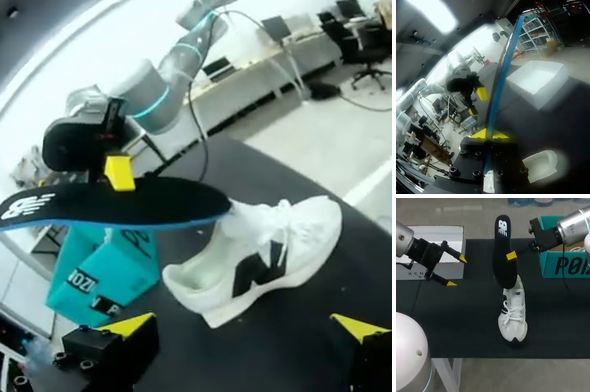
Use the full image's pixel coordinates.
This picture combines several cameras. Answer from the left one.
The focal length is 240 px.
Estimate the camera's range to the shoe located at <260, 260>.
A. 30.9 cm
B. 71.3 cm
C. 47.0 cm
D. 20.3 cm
A
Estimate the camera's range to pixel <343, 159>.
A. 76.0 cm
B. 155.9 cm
B
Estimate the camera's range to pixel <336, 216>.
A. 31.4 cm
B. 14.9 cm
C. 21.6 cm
A
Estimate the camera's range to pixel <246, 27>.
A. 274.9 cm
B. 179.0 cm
A
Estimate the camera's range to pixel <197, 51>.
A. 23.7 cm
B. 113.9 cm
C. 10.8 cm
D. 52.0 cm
D
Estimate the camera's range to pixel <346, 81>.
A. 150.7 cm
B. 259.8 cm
B
